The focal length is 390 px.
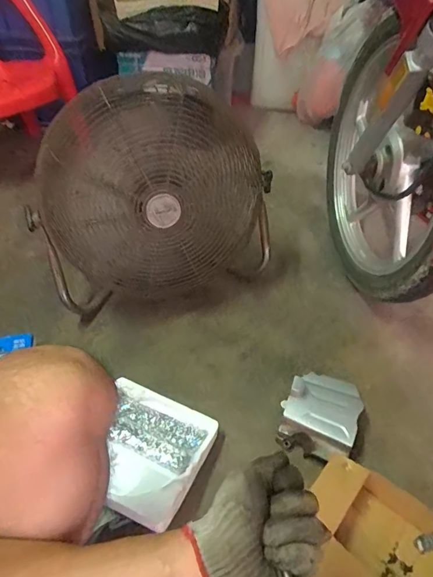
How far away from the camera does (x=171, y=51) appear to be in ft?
3.863

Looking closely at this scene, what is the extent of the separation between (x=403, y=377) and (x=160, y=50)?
3.672 feet

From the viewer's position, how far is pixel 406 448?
76.6 cm

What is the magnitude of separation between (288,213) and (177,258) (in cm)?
52.4

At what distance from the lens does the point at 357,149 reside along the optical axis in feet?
2.569

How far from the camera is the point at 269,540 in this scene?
31.2 centimetres

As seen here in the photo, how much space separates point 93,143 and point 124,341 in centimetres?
43.5

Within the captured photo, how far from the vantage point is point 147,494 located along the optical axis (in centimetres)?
63.5

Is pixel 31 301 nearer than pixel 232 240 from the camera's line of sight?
No

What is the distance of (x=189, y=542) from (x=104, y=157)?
0.669 m

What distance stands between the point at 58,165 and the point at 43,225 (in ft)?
0.497

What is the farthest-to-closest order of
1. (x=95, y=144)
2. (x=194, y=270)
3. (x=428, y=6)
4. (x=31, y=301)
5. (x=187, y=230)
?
1. (x=31, y=301)
2. (x=194, y=270)
3. (x=187, y=230)
4. (x=95, y=144)
5. (x=428, y=6)

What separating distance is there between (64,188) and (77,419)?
0.532m

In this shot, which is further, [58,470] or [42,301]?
[42,301]

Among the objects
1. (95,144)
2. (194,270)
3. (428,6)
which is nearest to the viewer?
(428,6)

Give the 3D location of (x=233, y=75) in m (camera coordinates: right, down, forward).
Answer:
(0.068, -0.868, 1.598)

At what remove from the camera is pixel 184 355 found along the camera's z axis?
0.897 metres

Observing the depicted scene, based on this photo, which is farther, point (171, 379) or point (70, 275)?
point (70, 275)

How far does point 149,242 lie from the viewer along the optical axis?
2.704 feet

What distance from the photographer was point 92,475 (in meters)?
0.353

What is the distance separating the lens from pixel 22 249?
1126 mm

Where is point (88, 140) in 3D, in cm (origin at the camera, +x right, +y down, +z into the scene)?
(-24.1, -27.8, 73.6)

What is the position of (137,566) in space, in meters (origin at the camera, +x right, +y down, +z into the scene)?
(-0.059, 0.208, 0.292)
